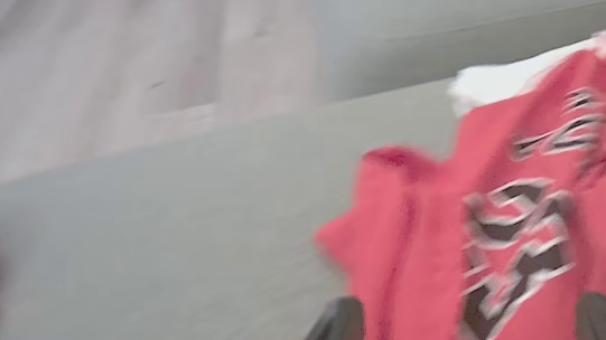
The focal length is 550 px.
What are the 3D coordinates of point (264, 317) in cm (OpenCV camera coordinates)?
(-2.0, 7.4, 28.5)

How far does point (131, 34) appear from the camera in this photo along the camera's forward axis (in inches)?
71.26

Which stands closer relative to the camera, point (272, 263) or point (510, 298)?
point (510, 298)

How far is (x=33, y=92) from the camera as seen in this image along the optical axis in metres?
1.619

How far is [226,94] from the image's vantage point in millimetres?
1393

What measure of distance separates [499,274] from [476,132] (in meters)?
0.102

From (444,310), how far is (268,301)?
4.09 inches

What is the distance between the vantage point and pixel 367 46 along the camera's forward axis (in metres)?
0.658

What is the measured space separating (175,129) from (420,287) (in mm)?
1122

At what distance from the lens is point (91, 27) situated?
6.322 ft

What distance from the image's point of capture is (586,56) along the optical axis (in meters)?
0.332

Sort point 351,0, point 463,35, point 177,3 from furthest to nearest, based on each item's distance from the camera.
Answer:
point 177,3
point 351,0
point 463,35

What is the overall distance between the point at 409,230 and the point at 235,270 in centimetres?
10.8

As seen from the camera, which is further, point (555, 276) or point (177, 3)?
point (177, 3)

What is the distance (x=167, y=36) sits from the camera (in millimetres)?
1748

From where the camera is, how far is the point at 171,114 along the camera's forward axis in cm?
136.7

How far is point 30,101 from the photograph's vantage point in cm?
157.8

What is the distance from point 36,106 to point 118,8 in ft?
1.936

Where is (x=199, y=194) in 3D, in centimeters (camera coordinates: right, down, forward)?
(-6.4, 1.7, 39.1)

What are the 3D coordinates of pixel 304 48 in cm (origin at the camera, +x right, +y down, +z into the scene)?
(1.2, -30.0, 149.3)

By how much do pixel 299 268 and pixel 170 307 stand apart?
0.069 meters

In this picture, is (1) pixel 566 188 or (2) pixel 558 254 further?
(1) pixel 566 188

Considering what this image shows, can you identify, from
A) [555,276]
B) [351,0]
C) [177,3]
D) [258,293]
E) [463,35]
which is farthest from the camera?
[177,3]
